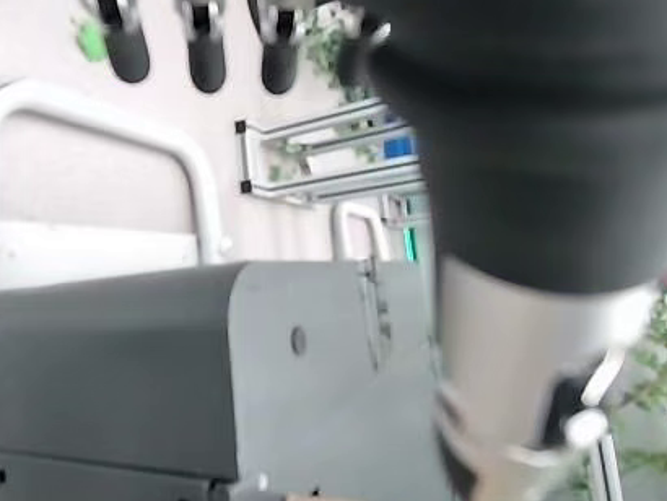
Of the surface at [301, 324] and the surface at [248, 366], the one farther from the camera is the surface at [301, 324].
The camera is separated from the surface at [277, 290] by 350 mm.
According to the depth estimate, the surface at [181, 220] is 875 mm from the camera.
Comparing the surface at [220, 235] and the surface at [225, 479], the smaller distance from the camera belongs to the surface at [225, 479].
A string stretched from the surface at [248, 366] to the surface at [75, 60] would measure 633 mm.
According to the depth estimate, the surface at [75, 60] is 710 mm from the camera.
